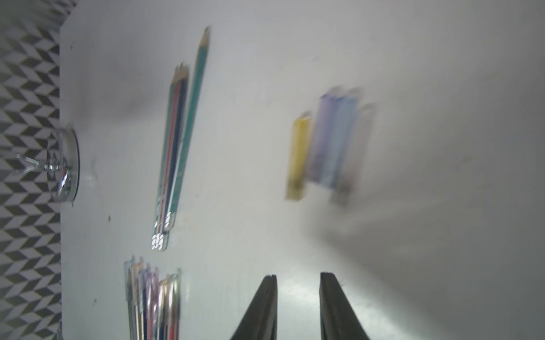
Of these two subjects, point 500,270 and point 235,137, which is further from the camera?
point 235,137

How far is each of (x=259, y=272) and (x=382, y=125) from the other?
12.1cm

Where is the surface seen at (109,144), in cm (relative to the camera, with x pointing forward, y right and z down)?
(29.3, -27.3, -4.9)

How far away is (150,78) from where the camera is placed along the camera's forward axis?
0.748ft

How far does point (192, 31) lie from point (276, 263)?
0.708 ft

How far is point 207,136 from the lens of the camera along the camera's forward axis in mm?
173

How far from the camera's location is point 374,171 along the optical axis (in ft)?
0.331

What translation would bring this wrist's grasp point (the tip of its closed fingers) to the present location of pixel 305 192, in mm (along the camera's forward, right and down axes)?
(26, 11, -42)

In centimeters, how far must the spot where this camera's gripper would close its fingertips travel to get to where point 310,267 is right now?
2.8

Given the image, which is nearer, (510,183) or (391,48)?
(510,183)

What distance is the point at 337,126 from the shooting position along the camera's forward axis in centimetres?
11.1

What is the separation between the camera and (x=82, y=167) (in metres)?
0.360

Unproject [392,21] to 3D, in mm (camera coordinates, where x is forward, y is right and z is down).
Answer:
(98, 54, -75)

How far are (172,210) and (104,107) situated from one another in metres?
0.249

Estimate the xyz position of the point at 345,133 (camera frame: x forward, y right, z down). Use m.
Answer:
(0.108, 0.033, -0.024)

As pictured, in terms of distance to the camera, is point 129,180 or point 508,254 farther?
point 129,180

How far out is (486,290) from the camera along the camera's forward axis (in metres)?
0.078

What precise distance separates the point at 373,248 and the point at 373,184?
0.031 metres

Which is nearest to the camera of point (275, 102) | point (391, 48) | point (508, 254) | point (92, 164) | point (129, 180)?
point (508, 254)

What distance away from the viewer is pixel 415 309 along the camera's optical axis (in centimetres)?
9.1

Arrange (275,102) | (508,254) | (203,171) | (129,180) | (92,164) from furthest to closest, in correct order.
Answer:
1. (92,164)
2. (129,180)
3. (203,171)
4. (275,102)
5. (508,254)

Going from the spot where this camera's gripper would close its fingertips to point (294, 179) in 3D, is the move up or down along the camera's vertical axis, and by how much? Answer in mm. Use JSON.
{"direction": "up", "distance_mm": 50}

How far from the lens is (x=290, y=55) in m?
0.129

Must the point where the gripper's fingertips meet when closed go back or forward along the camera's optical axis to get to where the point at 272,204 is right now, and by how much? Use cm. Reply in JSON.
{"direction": "forward", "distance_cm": 3.9}

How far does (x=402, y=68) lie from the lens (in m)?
0.095

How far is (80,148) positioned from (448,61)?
55.2 cm

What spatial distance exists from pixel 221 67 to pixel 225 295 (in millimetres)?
180
